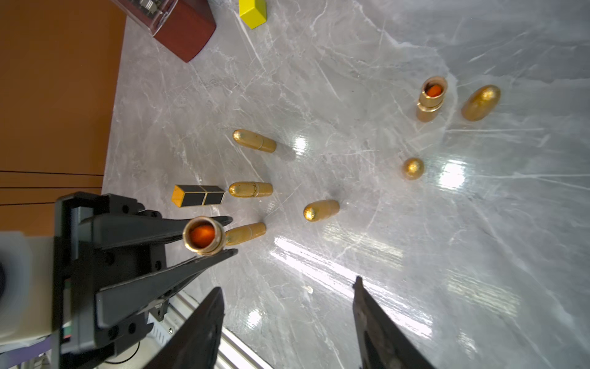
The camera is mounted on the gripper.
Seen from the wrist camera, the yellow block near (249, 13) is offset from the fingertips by 2.4 inches to the left.
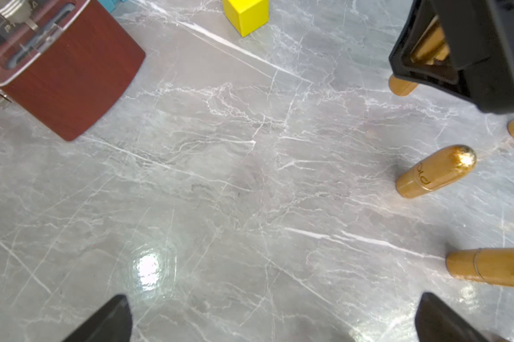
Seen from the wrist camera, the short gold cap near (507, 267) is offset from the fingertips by 4.8 inches to the right.
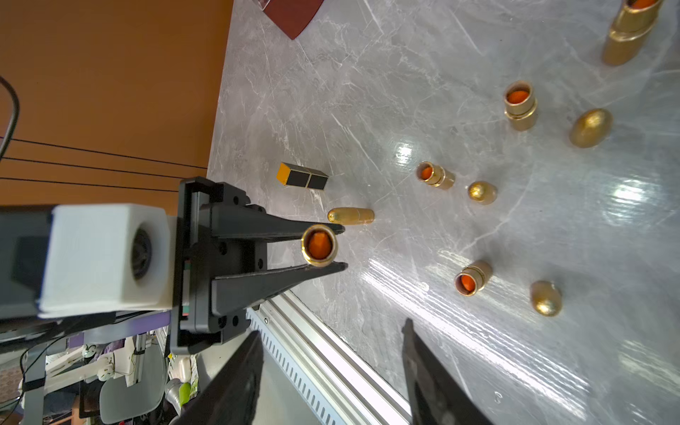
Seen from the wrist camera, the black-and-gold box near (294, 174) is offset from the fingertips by 2.1 inches to the left.
